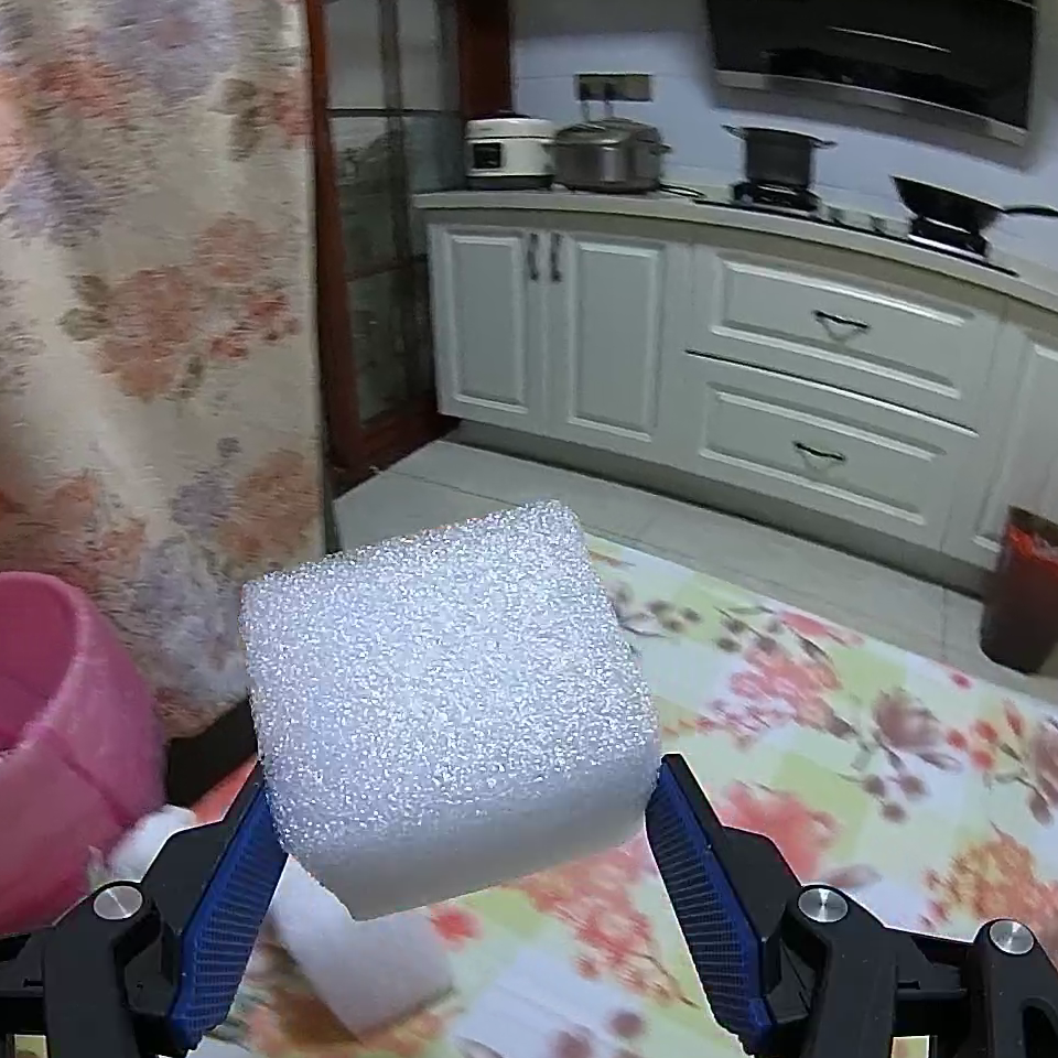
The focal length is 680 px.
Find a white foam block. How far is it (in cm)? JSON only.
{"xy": [451, 702], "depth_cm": 11.2}
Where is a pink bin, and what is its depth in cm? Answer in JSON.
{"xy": [34, 682], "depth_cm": 43.7}
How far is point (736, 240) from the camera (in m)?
1.293
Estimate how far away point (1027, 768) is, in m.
0.304
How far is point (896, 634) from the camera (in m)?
1.311
